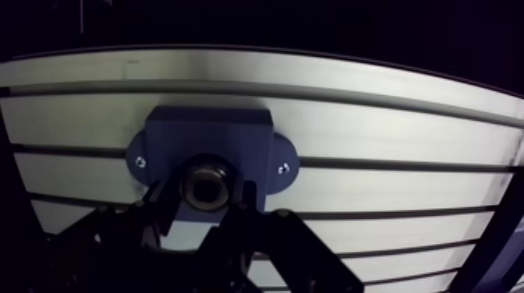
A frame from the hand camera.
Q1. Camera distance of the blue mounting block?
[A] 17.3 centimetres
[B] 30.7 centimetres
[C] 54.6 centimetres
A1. A

